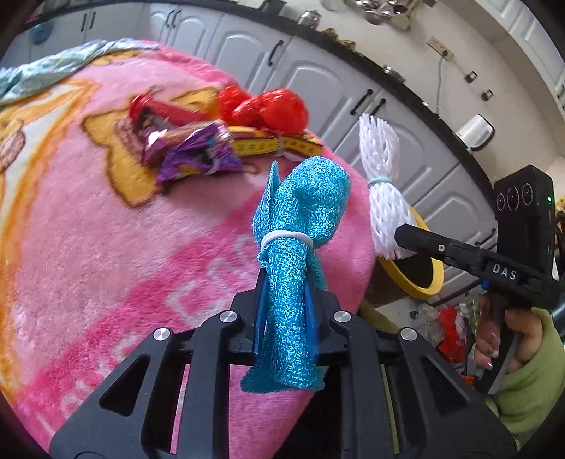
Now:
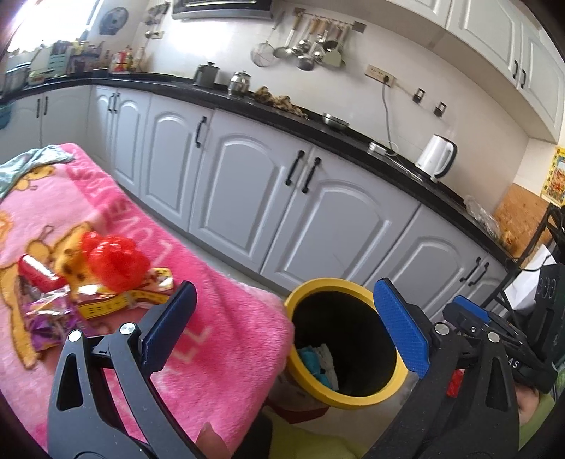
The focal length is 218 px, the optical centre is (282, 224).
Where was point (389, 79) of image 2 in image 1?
[447, 54]
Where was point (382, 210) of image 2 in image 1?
[427, 157]
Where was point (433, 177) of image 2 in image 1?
[469, 148]
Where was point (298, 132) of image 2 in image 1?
[370, 73]
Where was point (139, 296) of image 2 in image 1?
[287, 145]
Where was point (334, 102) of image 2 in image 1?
[394, 58]
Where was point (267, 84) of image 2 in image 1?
[334, 27]
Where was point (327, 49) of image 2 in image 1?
[396, 12]
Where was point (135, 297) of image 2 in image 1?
[284, 145]
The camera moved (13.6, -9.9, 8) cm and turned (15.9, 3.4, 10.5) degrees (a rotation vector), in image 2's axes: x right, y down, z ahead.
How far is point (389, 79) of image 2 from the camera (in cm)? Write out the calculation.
Same point in image 1: (447, 54)
Lens distortion: too large to triangulate
Depth by eye: about 87.4 cm
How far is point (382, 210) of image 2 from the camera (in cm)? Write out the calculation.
Same point in image 1: (427, 157)
Lens distortion: too large to triangulate
Depth by eye: about 65.1 cm
